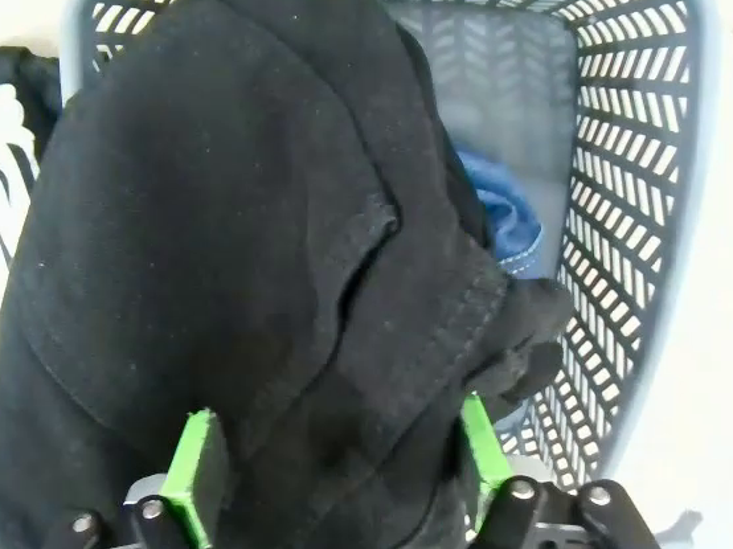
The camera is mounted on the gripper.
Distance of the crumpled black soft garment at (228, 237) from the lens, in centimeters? ~12.5 cm
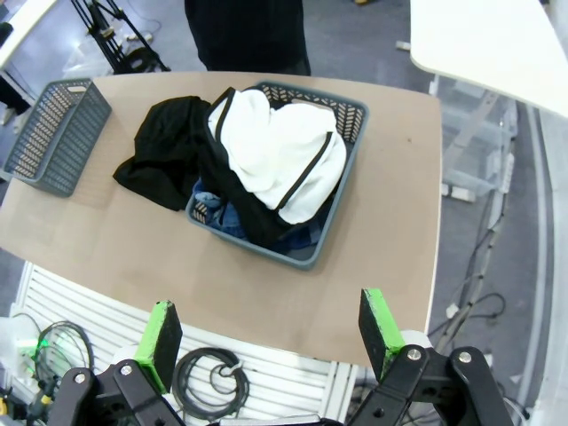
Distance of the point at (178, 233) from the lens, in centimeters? ~63.1 cm
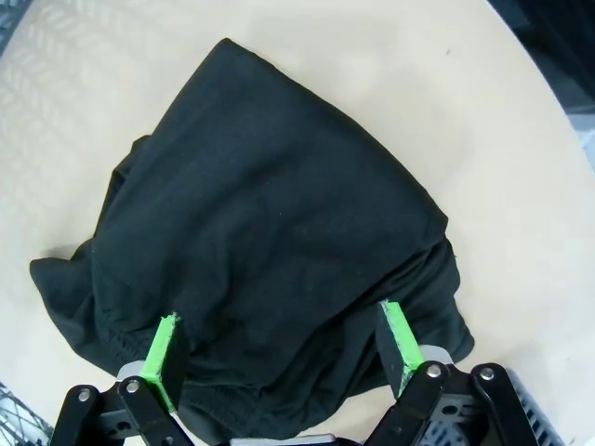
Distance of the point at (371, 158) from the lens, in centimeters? ~13.8 cm
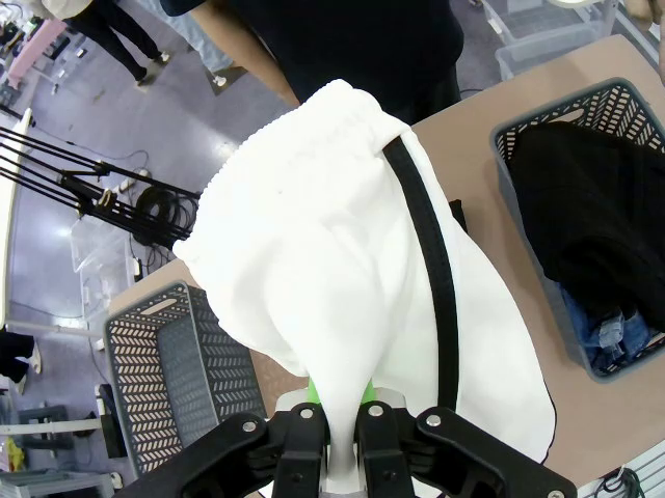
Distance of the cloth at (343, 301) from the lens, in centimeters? ~11.7 cm
